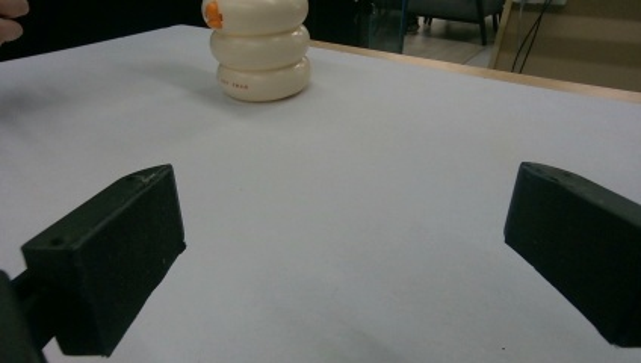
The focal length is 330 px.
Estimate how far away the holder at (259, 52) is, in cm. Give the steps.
True span ≈ 9.2 cm
Edges: (212, 50), (306, 50)
Apparent span = 306 − 212 = 94 px
Depth = focal length × true span / apparent span = 330 × 9.2 / 94 = 32.3 cm
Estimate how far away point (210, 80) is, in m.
0.401
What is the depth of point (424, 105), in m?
0.325
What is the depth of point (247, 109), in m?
0.331
